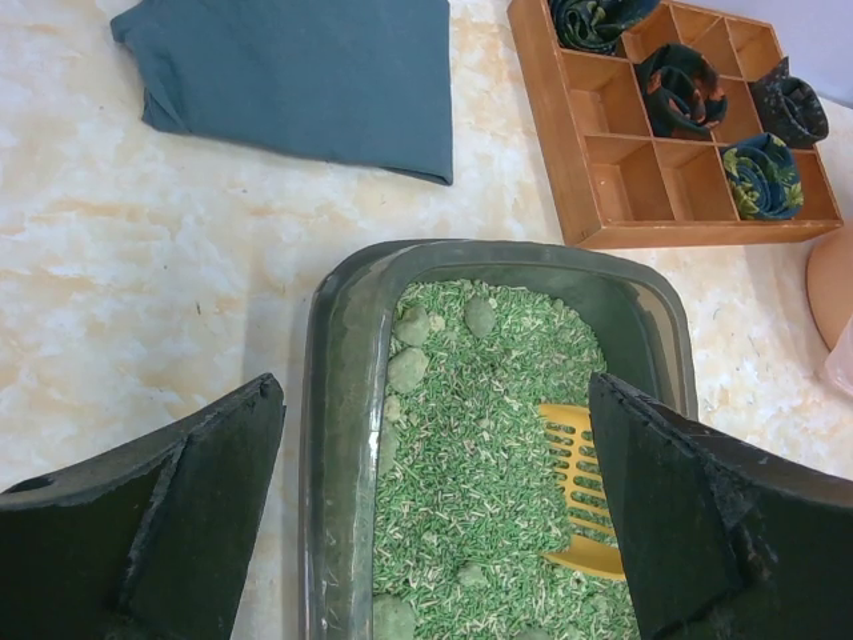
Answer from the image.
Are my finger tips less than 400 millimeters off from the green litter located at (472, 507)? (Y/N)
Y
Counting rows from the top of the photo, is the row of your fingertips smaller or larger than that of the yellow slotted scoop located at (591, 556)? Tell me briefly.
The row number is smaller for the fingertips.
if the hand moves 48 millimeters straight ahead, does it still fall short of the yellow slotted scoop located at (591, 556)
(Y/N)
N
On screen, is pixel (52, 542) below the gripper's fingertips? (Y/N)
Y.
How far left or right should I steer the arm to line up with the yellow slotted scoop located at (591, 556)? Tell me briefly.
Maybe 106 millimeters right.
